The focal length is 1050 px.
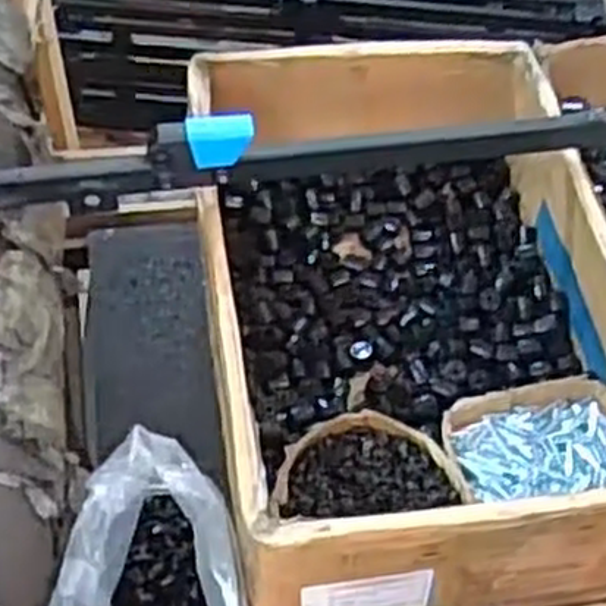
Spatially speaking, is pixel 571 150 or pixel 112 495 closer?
pixel 112 495

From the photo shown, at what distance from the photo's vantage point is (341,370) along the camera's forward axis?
1.00 metres

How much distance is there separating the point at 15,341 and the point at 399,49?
496 mm

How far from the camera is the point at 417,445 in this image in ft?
2.88

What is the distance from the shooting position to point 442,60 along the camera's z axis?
106.3 centimetres

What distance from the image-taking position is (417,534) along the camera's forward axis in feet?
2.42

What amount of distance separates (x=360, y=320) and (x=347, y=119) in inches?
8.08

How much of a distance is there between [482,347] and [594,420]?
144 mm

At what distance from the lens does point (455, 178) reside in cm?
112.9

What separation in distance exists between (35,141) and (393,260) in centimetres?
36.8

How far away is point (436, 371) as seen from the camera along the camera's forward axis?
0.99 meters

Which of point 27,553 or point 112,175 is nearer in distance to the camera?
point 27,553

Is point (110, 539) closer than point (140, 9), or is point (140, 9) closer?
point (110, 539)

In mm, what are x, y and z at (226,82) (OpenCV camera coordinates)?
(-72, -209, 1019)

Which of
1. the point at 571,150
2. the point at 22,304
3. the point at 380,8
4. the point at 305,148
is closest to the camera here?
the point at 22,304

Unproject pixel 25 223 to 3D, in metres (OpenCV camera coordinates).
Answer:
(-0.229, -0.065, 0.891)

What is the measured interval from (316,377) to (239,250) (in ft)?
0.54

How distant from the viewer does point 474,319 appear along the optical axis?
1017mm

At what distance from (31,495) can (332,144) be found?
19.55 inches

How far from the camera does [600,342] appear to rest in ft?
3.07

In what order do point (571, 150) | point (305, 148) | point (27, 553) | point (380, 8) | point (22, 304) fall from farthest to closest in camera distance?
1. point (380, 8)
2. point (305, 148)
3. point (571, 150)
4. point (22, 304)
5. point (27, 553)

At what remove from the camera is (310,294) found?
41.39 inches

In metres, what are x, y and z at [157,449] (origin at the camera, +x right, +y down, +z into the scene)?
(-0.109, 0.110, 0.788)
